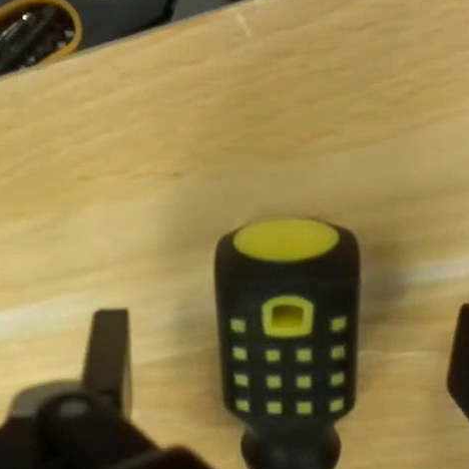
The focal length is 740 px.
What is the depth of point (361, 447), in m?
0.208
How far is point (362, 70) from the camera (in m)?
0.176
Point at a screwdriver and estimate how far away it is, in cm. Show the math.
Pixel: (285, 259)
Edges: (220, 365), (356, 365)
Size in the image = 356 - 220 = 136 px
True size ≈ 3.1 cm
Depth = focal length * true size / size in the image = 740 * 3.1 / 136 = 16.9 cm
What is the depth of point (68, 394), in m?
0.124
